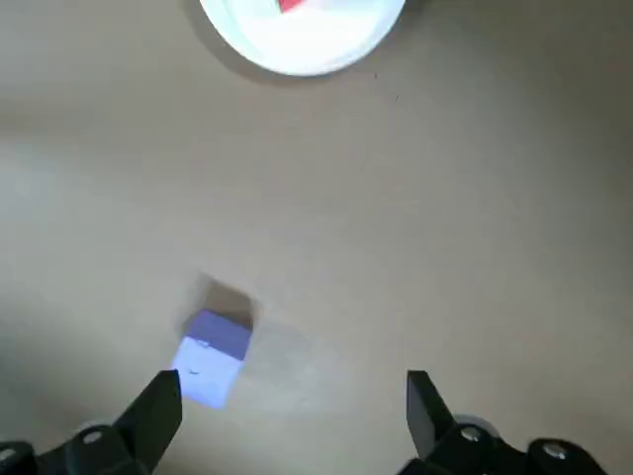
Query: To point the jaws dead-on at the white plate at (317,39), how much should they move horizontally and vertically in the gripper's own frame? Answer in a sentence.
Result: The in-plane displacement from the gripper axis to the white plate at (317,39) amounts to 0.8 centimetres right and 20.9 centimetres up.
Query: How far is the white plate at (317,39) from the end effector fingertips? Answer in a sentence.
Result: From the end effector fingertips to the white plate at (317,39) it is 29.3 centimetres.
